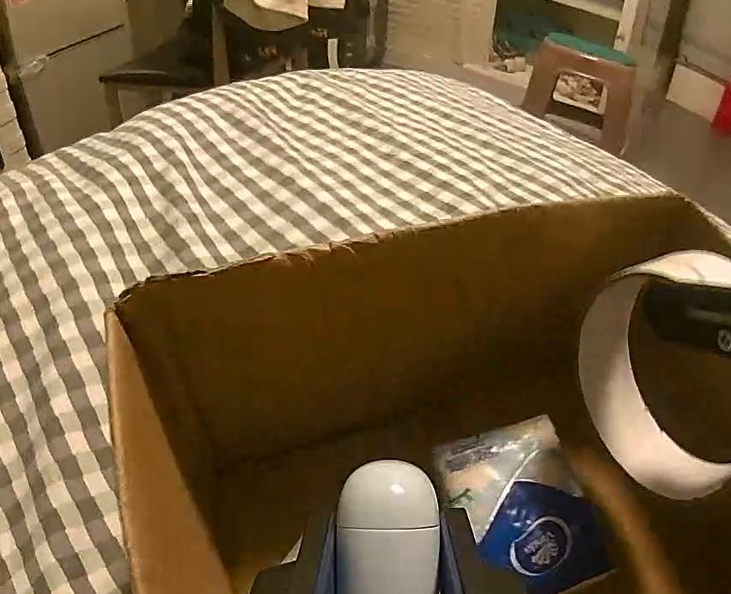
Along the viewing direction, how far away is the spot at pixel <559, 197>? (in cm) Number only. 39.8
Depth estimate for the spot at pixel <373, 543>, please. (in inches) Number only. 3.7
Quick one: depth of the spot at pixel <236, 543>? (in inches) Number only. 7.5
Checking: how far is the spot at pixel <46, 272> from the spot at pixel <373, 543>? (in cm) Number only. 25.8
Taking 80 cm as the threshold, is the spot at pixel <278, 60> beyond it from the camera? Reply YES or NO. YES
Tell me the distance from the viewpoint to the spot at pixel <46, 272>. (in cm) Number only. 26.3
